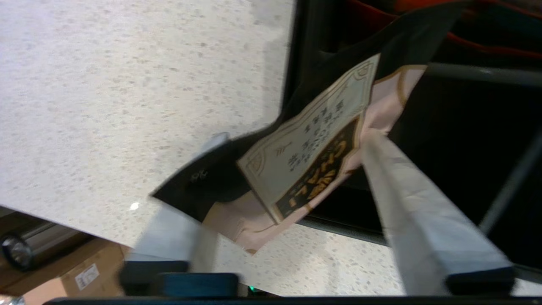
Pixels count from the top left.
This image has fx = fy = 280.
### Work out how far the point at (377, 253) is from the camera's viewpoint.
0.202 meters

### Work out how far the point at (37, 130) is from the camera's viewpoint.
0.265 meters

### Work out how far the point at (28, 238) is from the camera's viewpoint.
1.326 meters

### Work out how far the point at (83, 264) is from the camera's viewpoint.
1.393 meters

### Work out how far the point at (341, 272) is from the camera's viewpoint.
0.213 meters

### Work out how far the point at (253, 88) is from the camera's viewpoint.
0.195 meters

